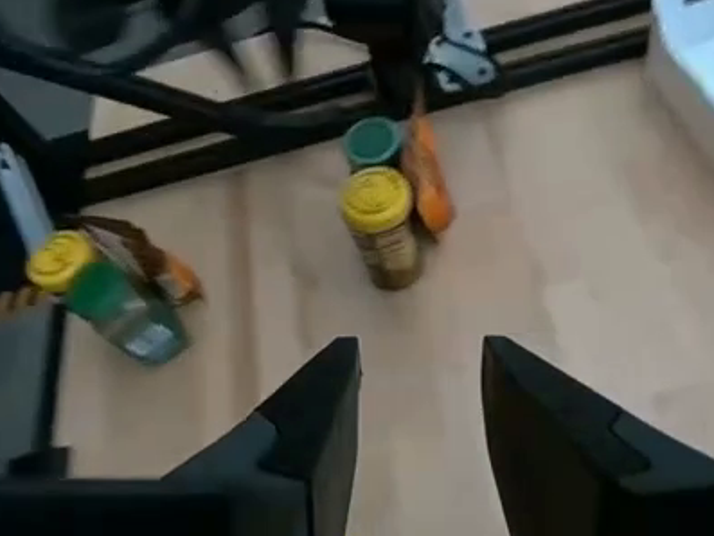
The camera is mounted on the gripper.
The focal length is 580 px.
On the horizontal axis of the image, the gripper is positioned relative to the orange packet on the left.
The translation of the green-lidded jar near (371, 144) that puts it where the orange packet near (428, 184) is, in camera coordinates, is 0.045 m to the right, 0.026 m down and 0.021 m forward.
